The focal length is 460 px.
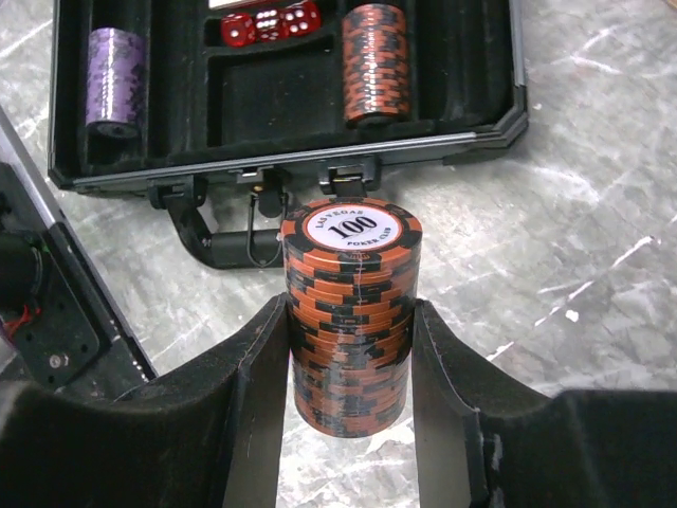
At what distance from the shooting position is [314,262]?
11.7 cm

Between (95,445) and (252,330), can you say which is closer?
(95,445)

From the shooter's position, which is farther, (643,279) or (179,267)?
(179,267)

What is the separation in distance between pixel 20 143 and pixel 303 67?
281 millimetres

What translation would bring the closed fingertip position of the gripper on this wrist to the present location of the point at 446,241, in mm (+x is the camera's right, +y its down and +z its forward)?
(64, -26, 137)

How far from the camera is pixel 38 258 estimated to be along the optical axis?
37.4 centimetres

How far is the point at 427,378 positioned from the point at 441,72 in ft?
0.795

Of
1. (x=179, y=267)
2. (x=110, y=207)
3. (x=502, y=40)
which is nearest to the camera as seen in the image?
(x=502, y=40)

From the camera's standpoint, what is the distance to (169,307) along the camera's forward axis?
13.88 inches

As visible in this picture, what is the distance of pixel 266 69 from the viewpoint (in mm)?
330

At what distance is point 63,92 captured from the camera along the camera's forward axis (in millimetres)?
342

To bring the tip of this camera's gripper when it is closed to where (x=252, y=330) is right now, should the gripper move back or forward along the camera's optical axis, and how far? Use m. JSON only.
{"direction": "back", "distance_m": 0.036}

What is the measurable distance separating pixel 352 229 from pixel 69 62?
324 millimetres

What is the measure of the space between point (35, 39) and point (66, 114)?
0.142 meters

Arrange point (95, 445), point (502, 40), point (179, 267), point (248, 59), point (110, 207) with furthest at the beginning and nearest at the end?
1. point (110, 207)
2. point (179, 267)
3. point (248, 59)
4. point (502, 40)
5. point (95, 445)

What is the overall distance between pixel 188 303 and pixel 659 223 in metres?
0.313

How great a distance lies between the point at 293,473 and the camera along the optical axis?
310 millimetres

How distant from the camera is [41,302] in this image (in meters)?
0.377

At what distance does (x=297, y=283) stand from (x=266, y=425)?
4.0cm

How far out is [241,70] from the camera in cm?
33.6

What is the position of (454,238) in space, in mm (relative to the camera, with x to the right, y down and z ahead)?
(73, -10, 285)

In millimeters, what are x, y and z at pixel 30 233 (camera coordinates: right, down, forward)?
(-247, -17, 384)

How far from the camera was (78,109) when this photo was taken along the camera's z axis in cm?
34.8

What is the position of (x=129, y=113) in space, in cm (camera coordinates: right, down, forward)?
(-14.7, -9.9, 33.3)

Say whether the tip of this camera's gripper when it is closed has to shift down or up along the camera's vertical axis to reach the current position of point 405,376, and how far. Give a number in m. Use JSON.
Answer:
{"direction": "down", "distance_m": 0.020}

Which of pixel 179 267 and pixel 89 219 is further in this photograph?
pixel 89 219

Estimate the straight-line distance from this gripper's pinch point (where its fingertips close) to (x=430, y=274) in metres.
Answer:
0.149
